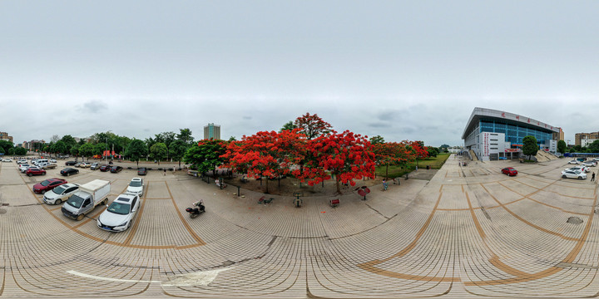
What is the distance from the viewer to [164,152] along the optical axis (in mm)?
29594

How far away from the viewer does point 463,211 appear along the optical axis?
10.6 meters

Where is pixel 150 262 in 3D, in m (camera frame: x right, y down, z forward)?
(-4.65, 3.56, 6.08)

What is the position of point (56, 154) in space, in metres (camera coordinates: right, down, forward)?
(-73.57, 1.64, 58.88)

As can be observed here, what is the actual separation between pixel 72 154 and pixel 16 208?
192ft

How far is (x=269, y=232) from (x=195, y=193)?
9.02 metres

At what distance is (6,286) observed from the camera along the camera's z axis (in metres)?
4.96

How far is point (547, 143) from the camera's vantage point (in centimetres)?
6262

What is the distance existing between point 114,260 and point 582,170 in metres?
39.4

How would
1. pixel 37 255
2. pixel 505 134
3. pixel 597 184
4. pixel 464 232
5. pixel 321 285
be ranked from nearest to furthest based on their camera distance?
pixel 321 285 < pixel 37 255 < pixel 464 232 < pixel 597 184 < pixel 505 134

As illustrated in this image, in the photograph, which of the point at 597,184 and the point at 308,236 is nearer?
the point at 308,236

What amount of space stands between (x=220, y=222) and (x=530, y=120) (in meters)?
82.4

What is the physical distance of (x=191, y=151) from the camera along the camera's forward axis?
1916 centimetres

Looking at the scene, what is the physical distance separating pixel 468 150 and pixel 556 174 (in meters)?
53.4

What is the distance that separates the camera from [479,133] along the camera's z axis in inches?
2010

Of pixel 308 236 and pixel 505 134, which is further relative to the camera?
pixel 505 134

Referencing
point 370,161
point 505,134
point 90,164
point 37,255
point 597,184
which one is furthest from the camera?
point 505,134

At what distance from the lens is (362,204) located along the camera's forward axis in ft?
39.0

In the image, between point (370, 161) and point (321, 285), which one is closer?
point (321, 285)

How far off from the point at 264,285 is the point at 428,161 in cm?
4876

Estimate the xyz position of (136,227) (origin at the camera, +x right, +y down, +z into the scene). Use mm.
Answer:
(-7163, 3426, 8547)

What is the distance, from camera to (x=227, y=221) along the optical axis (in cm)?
934

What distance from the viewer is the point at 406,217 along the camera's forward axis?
9.88 m
